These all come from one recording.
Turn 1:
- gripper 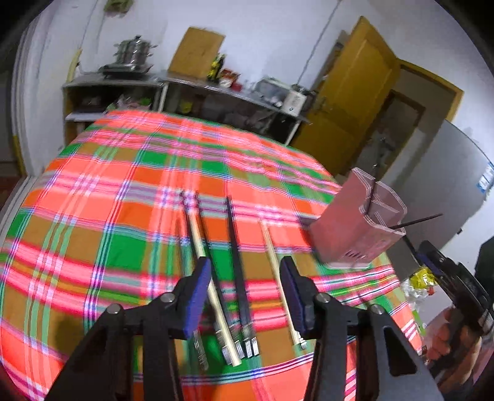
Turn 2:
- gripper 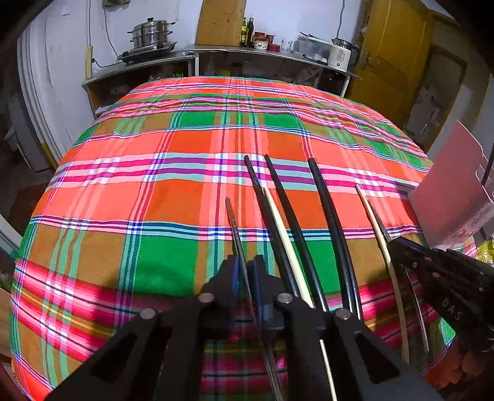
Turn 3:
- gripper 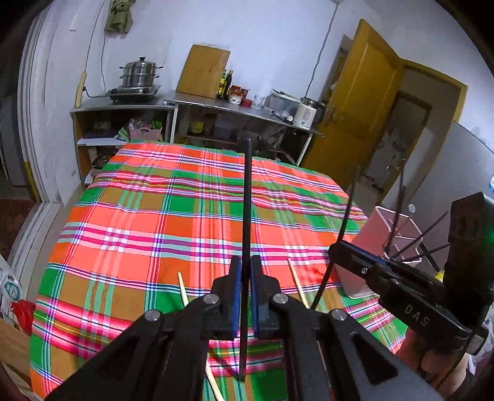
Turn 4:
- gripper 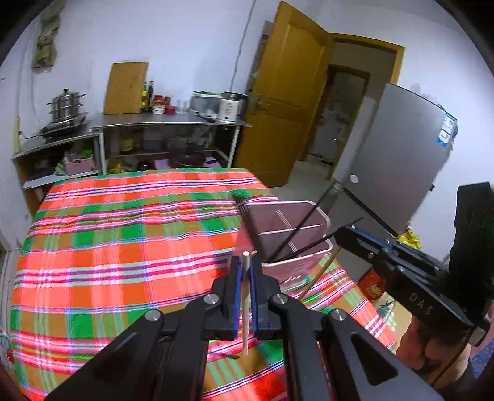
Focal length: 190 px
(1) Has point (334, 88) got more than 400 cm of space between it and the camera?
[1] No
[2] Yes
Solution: [1]
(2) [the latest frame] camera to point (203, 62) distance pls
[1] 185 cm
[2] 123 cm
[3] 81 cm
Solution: [2]
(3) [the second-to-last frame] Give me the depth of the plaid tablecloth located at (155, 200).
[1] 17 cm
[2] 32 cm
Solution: [2]
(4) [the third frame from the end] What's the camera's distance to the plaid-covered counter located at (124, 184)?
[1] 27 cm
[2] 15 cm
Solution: [2]
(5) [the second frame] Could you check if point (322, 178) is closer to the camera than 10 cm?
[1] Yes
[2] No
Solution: [2]
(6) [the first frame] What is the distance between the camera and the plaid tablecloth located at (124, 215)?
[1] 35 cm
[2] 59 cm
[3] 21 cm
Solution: [3]
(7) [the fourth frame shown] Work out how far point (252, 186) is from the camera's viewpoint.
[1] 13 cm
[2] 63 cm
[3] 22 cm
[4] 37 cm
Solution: [2]
